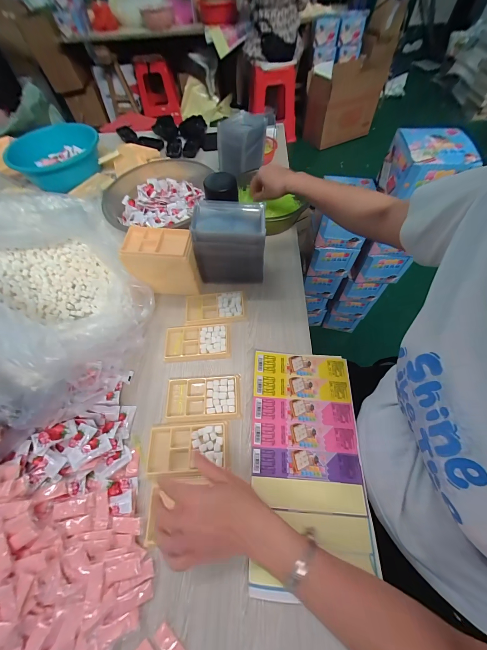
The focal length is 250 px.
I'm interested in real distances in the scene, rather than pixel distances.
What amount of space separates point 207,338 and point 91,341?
20.4 centimetres

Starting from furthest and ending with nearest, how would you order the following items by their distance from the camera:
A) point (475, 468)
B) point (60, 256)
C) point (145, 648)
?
point (60, 256) > point (145, 648) > point (475, 468)

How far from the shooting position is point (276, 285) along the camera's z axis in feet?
1.876

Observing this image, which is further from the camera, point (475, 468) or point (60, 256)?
point (60, 256)

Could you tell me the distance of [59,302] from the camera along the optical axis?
1.885 feet

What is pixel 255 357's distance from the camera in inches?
18.42

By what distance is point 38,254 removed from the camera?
0.565 meters

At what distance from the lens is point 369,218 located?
1.448 feet

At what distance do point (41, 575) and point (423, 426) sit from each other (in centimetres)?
49.4

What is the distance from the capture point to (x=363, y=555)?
1.115ft

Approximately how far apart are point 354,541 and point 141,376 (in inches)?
17.11

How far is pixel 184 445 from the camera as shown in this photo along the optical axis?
411mm

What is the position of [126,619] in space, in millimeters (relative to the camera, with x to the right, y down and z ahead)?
(-149, 372, 311)

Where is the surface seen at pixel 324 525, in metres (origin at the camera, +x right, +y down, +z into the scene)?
(0.114, 0.283, 0.348)

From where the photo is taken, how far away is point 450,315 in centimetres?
23.8

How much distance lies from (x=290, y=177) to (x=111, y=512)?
0.679 meters

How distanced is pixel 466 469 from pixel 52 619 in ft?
1.651

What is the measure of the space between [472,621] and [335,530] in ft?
0.594

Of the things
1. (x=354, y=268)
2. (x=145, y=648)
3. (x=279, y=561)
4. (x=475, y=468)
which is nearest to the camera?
(x=475, y=468)

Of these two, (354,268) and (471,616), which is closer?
(471,616)

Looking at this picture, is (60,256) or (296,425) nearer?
(296,425)

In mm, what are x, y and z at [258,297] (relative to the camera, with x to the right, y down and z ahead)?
(33, -64, 559)

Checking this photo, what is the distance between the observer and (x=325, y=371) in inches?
18.33
